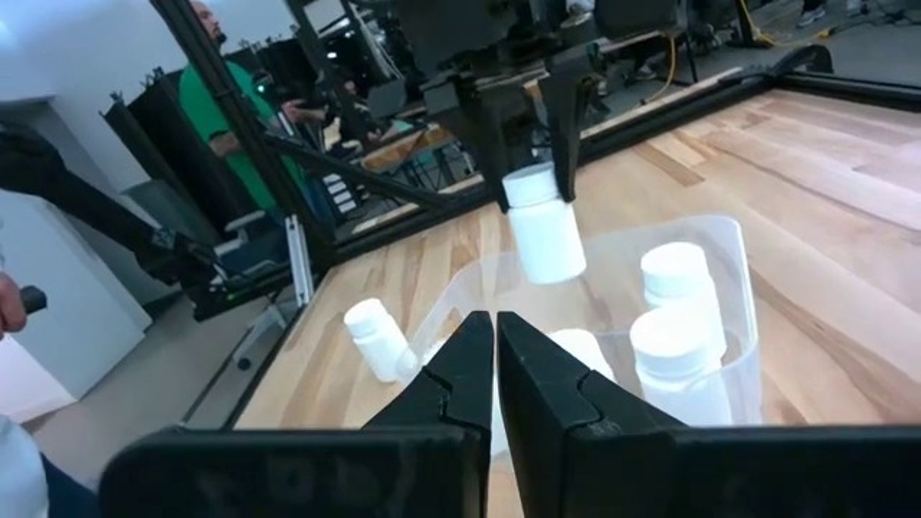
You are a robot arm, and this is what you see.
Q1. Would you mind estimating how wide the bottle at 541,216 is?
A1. 4.0 centimeters

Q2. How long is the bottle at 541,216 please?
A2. 7.6 centimeters

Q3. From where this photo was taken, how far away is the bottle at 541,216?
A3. 28.9 centimeters

